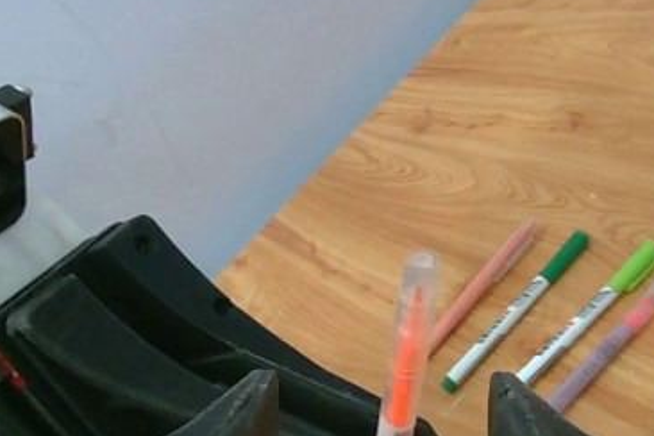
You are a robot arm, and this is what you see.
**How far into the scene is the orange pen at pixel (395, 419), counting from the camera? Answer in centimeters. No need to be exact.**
approx. 19cm

